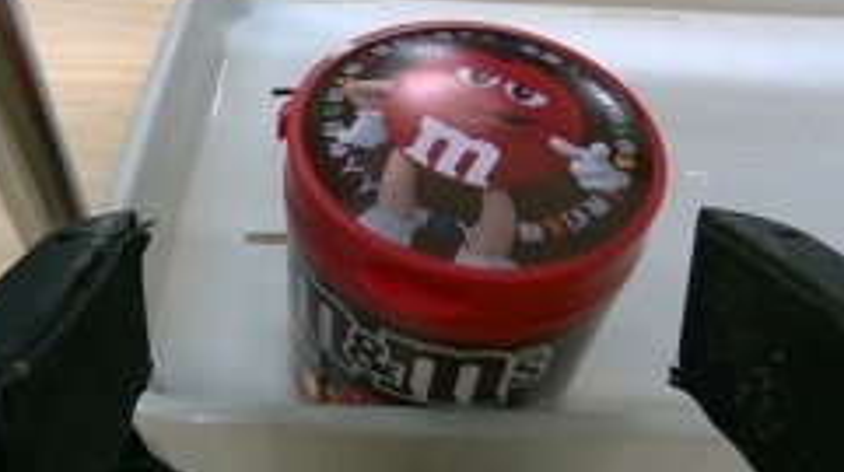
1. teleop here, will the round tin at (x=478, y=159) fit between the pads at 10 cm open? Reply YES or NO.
YES
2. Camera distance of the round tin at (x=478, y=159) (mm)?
It's roughly 122 mm from the lens.
